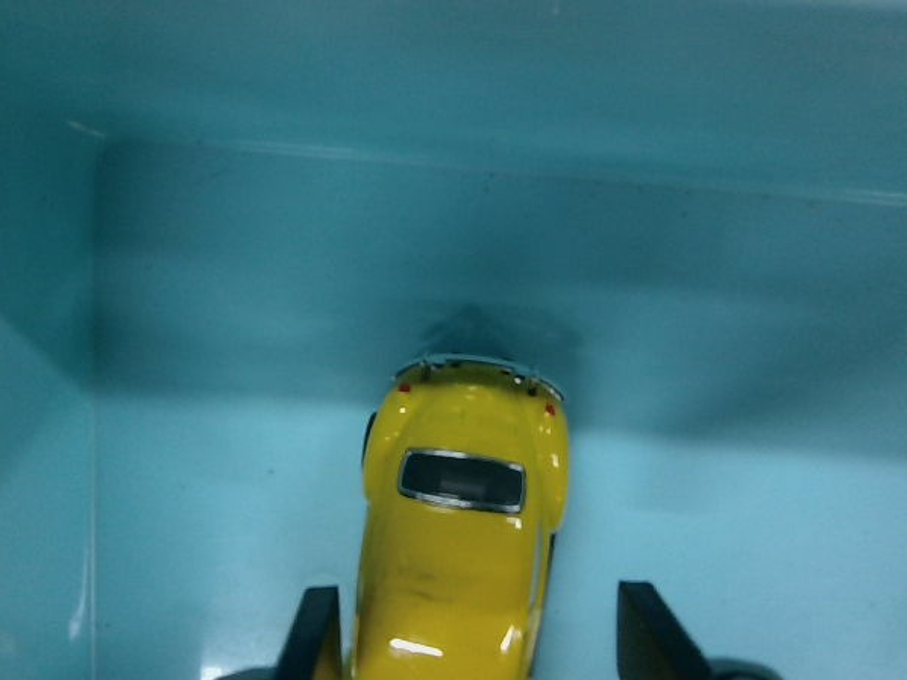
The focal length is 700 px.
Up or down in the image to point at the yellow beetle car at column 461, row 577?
up
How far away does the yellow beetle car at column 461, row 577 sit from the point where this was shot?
14 cm
